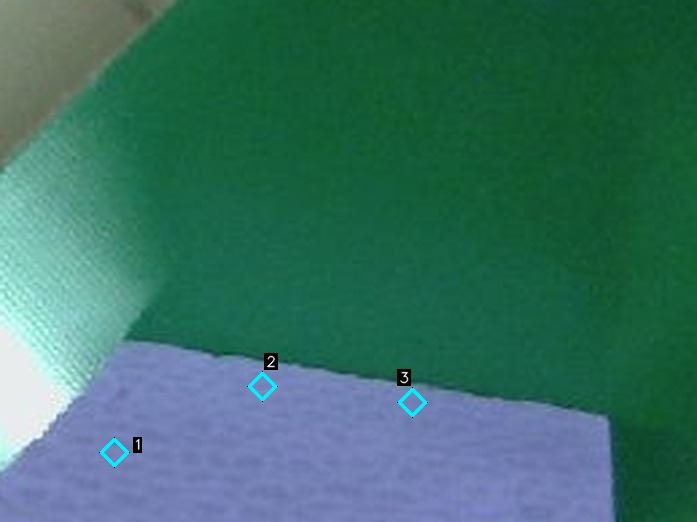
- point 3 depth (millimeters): 153
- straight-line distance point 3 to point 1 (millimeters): 39
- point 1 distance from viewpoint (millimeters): 132
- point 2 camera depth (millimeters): 152
